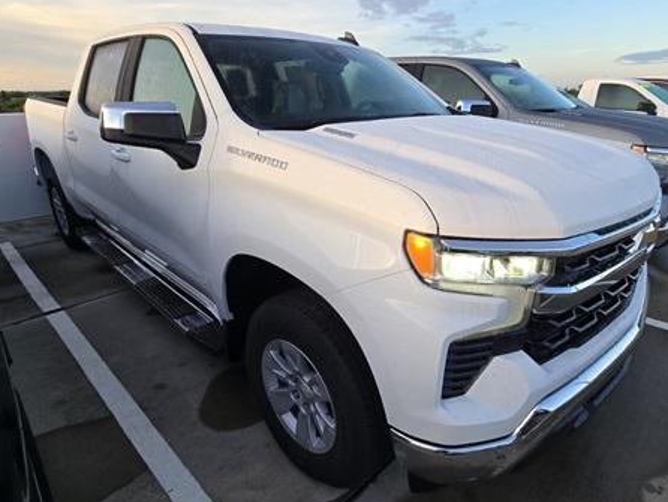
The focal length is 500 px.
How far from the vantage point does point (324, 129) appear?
7.50ft

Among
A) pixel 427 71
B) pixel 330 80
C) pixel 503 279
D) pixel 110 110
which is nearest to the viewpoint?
pixel 503 279

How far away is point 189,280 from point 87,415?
88cm

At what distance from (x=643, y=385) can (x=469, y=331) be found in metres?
2.08

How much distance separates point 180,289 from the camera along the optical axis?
3.09 meters

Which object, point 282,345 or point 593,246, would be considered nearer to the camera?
point 593,246

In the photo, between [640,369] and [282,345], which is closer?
[282,345]

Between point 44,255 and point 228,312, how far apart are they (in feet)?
12.7

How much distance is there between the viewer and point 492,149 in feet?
6.63

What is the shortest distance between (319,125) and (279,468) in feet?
5.35

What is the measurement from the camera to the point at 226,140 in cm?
234

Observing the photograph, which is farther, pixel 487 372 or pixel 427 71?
pixel 427 71

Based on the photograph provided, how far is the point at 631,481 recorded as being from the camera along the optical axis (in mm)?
2220

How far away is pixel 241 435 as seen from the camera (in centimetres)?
263

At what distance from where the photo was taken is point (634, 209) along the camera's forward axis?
1.89 meters

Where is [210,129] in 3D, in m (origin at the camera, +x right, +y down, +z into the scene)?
(-0.58, -0.58, 2.45)

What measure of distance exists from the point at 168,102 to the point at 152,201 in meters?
0.63

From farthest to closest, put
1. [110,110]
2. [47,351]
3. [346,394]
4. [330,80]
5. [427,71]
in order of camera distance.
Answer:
1. [427,71]
2. [47,351]
3. [330,80]
4. [110,110]
5. [346,394]

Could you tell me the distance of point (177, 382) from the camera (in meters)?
3.10

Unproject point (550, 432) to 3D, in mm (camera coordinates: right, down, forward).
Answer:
(760, 634, 1705)

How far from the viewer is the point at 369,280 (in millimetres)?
1659

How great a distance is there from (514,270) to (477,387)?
0.40m

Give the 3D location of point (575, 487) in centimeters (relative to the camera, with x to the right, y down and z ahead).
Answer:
(110, 107, 220)
